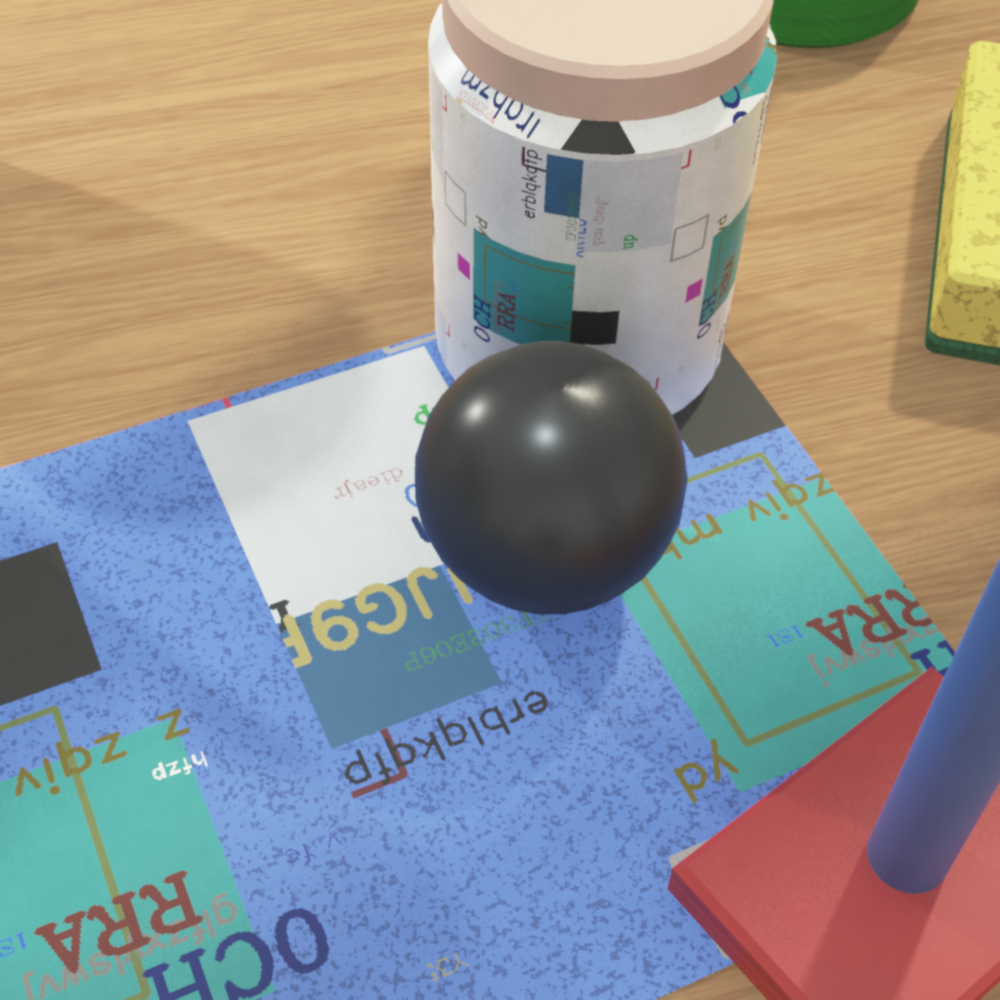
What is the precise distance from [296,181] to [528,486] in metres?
0.19

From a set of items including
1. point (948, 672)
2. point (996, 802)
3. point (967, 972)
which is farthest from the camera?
point (996, 802)

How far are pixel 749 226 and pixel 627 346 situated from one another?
0.364ft

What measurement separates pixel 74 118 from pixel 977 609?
14.30 inches

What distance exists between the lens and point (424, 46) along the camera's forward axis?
53.9 cm

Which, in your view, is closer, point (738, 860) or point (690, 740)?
point (738, 860)

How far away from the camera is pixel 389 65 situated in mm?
532

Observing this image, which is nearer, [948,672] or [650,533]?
[948,672]

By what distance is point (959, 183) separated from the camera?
45.3 cm

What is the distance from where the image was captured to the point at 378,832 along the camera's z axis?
0.35 meters

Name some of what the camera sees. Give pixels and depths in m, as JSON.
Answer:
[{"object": "ball", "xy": [550, 477], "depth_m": 0.344}]

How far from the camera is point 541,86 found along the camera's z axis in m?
0.34

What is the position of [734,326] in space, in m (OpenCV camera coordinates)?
(0.070, -0.052, 0.457)

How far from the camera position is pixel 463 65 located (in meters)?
0.36

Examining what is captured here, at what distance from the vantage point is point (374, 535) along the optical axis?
1.336 feet

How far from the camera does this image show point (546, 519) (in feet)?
1.13

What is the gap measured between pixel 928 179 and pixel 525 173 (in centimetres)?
19.9

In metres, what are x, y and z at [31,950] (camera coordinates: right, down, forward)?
(-0.102, 0.098, 0.336)
